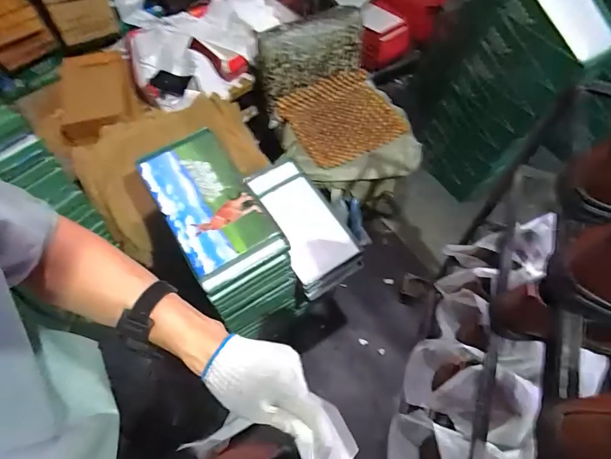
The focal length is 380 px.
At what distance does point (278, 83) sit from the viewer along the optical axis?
1.46 m

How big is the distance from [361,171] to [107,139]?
90.1 centimetres

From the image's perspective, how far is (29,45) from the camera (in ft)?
4.42

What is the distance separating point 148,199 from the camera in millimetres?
1294

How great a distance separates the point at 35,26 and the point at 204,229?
1.09 m

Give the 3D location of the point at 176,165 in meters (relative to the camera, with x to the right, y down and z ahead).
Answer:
(-0.304, -0.151, 0.905)

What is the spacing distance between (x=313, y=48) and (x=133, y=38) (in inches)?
27.19

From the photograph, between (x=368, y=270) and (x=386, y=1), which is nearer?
(x=368, y=270)

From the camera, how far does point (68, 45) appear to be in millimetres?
1384

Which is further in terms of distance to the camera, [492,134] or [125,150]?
[492,134]

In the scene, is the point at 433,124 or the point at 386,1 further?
the point at 386,1

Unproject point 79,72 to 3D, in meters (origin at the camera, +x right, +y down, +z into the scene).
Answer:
(-0.849, -0.592, 1.445)

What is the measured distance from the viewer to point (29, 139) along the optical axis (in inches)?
40.86

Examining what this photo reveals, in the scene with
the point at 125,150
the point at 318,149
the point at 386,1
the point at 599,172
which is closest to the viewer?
the point at 599,172

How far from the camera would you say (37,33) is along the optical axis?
1.33 meters

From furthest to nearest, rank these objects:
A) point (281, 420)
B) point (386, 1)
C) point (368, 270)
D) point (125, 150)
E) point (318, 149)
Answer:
point (386, 1), point (368, 270), point (318, 149), point (125, 150), point (281, 420)

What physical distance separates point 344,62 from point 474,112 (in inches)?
21.89

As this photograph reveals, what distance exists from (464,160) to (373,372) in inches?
39.37

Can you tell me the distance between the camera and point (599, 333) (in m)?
0.62

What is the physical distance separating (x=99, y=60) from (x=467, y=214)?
1658 millimetres

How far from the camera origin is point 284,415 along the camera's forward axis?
40.3 cm

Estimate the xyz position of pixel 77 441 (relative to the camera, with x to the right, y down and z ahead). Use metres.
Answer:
(-0.244, 0.227, 0.412)

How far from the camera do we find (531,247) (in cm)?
85.4
